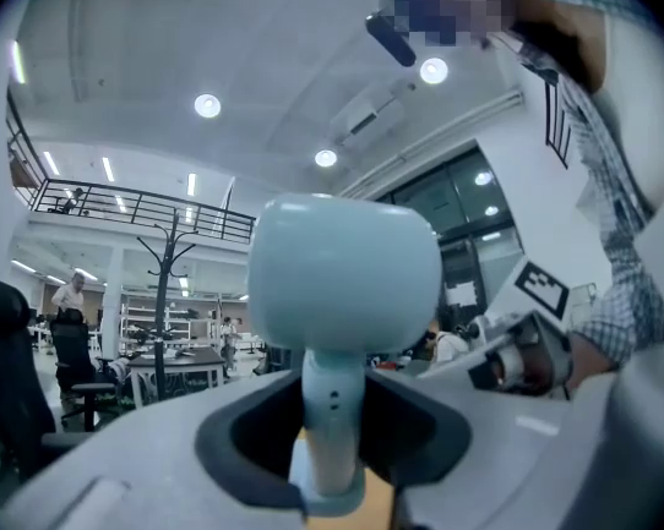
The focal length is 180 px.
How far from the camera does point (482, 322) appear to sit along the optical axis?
14.9 cm

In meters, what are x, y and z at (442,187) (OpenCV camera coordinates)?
(2.368, -1.681, 3.542)

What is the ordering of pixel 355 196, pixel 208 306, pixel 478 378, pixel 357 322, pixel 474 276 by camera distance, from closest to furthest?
1. pixel 357 322
2. pixel 478 378
3. pixel 474 276
4. pixel 208 306
5. pixel 355 196

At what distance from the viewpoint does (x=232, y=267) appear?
366.1 centimetres

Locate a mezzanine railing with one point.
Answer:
(134, 208)

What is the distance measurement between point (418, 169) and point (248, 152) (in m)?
3.797

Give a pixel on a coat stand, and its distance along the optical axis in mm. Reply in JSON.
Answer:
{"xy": [162, 302], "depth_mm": 725}

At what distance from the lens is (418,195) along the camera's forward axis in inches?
155.47

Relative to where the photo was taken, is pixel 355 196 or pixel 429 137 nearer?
pixel 429 137

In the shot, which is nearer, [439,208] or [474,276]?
[474,276]

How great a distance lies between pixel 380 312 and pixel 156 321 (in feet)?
3.667

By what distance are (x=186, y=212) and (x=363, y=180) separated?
3.878 m

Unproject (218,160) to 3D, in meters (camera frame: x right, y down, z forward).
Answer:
(-2.508, -2.405, 3.498)

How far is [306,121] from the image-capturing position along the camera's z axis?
11.389 ft

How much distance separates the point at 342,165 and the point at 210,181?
3482 mm

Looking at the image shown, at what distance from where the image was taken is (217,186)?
4267 mm

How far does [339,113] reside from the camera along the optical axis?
10.500 feet

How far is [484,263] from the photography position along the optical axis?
289.0cm

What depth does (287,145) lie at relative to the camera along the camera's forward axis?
3.869 m
